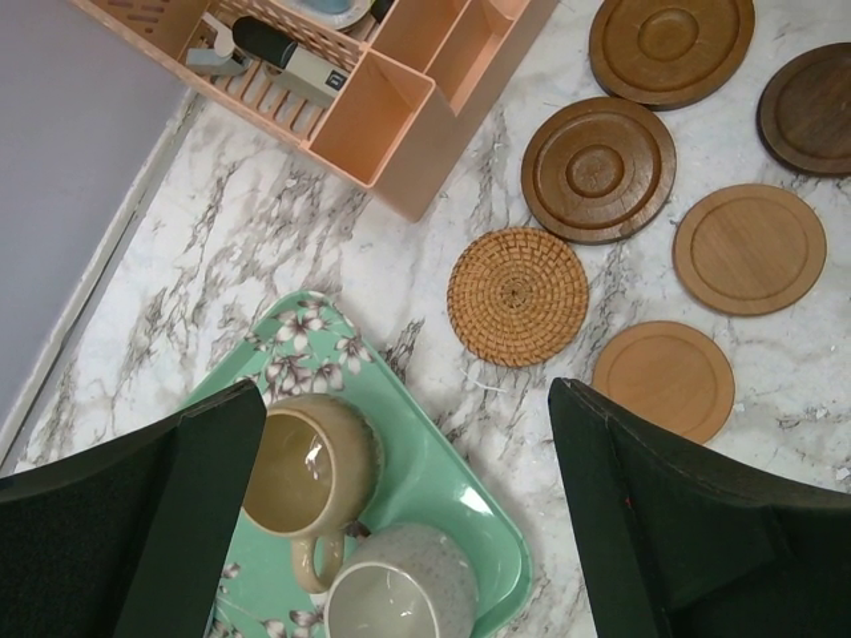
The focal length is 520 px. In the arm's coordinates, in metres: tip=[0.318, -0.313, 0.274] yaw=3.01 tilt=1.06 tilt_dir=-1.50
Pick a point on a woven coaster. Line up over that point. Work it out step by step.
Woven coaster: pixel (519, 285)
Spot straight below the gripper: (534, 400)
Error right in the picture ≈ -0.007 m
Error up in the picture ≈ 0.086 m
Picture right, in the arm's axes = (cos(yaw), sin(yaw)) = (cos(3.01), sin(3.01)) = (-0.991, 0.131)
Picture up, in the arm's axes = (-sin(yaw), cos(yaw)) = (-0.131, -0.991)
Move = error right * picture right + error up * picture up = -0.007 * (-0.991, 0.131) + 0.086 * (-0.131, -0.991) = (-0.004, -0.086) m
New position = tip + move = (0.318, -0.313) + (-0.004, -0.086) = (0.314, -0.399) m
Distance to move = sqrt((-0.004)^2 + (-0.086)^2) = 0.086 m
Lined up already (within 0.02 m)? 0.086 >= 0.02, so no
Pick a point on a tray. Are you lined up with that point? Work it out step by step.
Tray: pixel (317, 348)
Spot straight below the gripper: (534, 400)
Error right in the picture ≈ -0.182 m
Error up in the picture ≈ 0.044 m
Picture right, in the arm's axes = (cos(yaw), sin(yaw)) = (cos(3.01), sin(3.01)) = (-0.991, 0.131)
Picture up, in the arm's axes = (-sin(yaw), cos(yaw)) = (-0.131, -0.991)
Move = error right * picture right + error up * picture up = -0.182 * (-0.991, 0.131) + 0.044 * (-0.131, -0.991) = (0.175, -0.067) m
New position = tip + move = (0.318, -0.313) + (0.175, -0.067) = (0.493, -0.380) m
Distance to move = sqrt(0.175^2 + (-0.067)^2) = 0.187 m
Lined up (within 0.02 m)? 0.187 >= 0.02, so no
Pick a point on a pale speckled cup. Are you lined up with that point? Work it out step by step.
Pale speckled cup: pixel (406, 601)
Spot straight below the gripper: (534, 400)
Error right in the picture ≈ -0.097 m
Error up in the picture ≈ -0.148 m
Picture right, in the arm's axes = (cos(yaw), sin(yaw)) = (cos(3.01), sin(3.01)) = (-0.991, 0.131)
Picture up, in the arm's axes = (-sin(yaw), cos(yaw)) = (-0.131, -0.991)
Move = error right * picture right + error up * picture up = -0.097 * (-0.991, 0.131) + (-0.148) * (-0.131, -0.991) = (0.116, 0.134) m
New position = tip + move = (0.318, -0.313) + (0.116, 0.134) = (0.434, -0.179) m
Distance to move = sqrt(0.116^2 + 0.134^2) = 0.177 m
Lined up (within 0.02 m)? 0.177 >= 0.02, so no
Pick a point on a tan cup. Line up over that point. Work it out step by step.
Tan cup: pixel (314, 475)
Spot straight below the gripper: (534, 400)
Error right in the picture ≈ -0.175 m
Error up in the picture ≈ -0.058 m
Picture right, in the arm's axes = (cos(yaw), sin(yaw)) = (cos(3.01), sin(3.01)) = (-0.991, 0.131)
Picture up, in the arm's axes = (-sin(yaw), cos(yaw)) = (-0.131, -0.991)
Move = error right * picture right + error up * picture up = -0.175 * (-0.991, 0.131) + (-0.058) * (-0.131, -0.991) = (0.181, 0.035) m
New position = tip + move = (0.318, -0.313) + (0.181, 0.035) = (0.499, -0.278) m
Distance to move = sqrt(0.181^2 + 0.035^2) = 0.184 m
Lined up already (within 0.02 m)? 0.184 >= 0.02, so no
